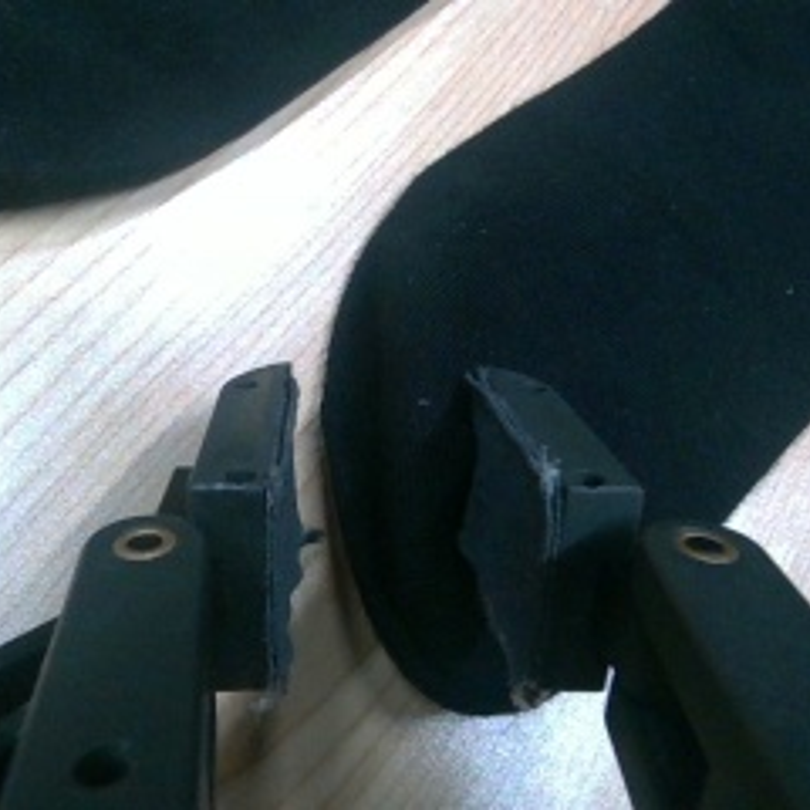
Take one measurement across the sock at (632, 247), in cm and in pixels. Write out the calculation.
True size: about 7.8 cm
Edge pixels: (514, 115), (795, 430)
Size in the image = sqrt((795 - 514)^2 + (430 - 115)^2) = 422 px
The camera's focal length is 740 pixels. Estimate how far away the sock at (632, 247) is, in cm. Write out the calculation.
Distance from the camera = focal length * true size / size in the image = 740 * 7.8 / 422 = 13.7 cm
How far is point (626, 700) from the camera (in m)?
0.070
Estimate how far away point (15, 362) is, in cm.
11.2
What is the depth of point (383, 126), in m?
0.140
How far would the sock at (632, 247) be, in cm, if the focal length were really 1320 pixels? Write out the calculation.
Distance from the camera = focal length * true size / size in the image = 1320 * 7.8 / 422 = 24.4 cm
